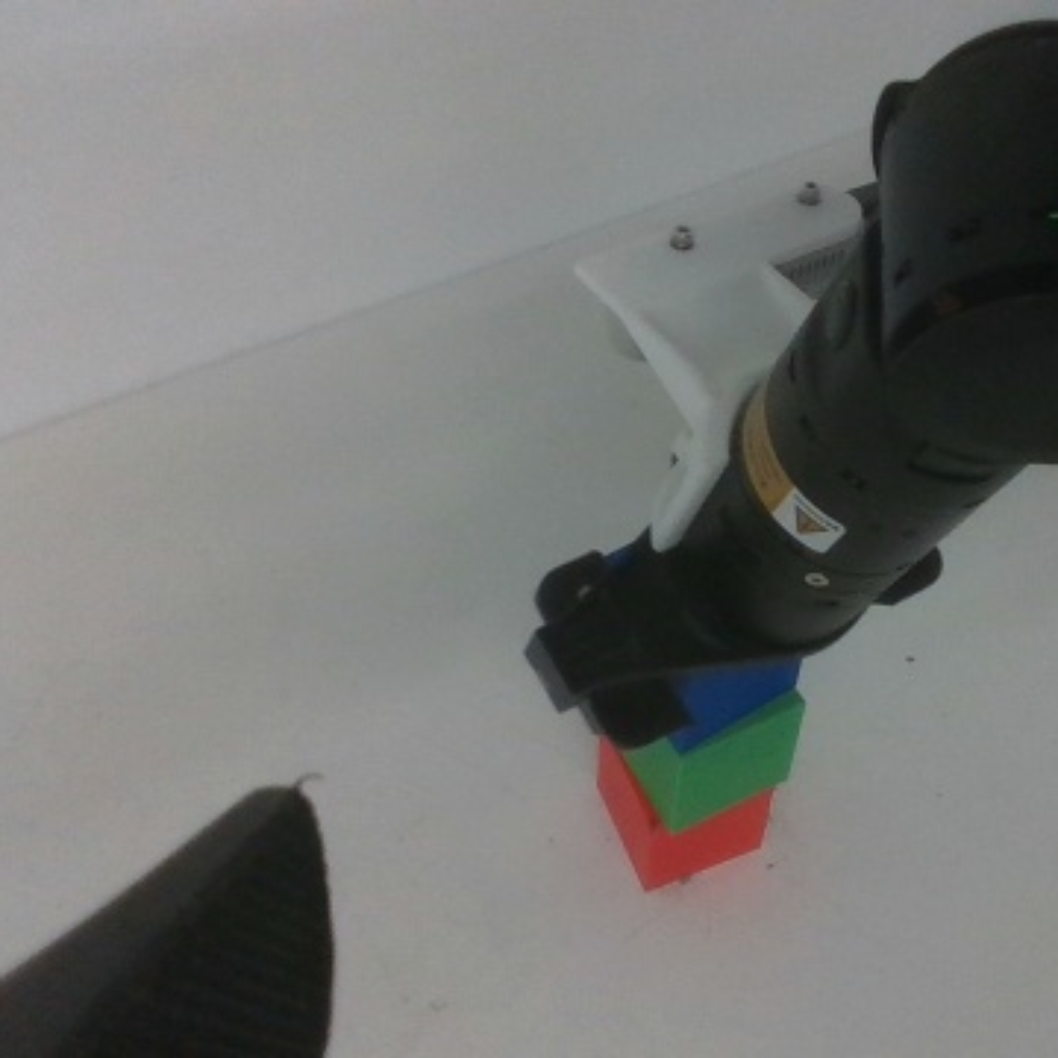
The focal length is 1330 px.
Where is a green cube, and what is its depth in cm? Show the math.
Position in the image: (700, 780)
Opposite edges: (646, 794), (796, 734)
Span in pixels = √((796 − 646)² + (794 − 734)²) = 162 px
Real span ≈ 5.7 cm
Depth = focal length × real span ÷ span in pixels = 1330 × 5.7 ÷ 162 = 46.8 cm
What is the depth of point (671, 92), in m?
0.750
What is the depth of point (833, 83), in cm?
82.2
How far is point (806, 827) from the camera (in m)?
0.524
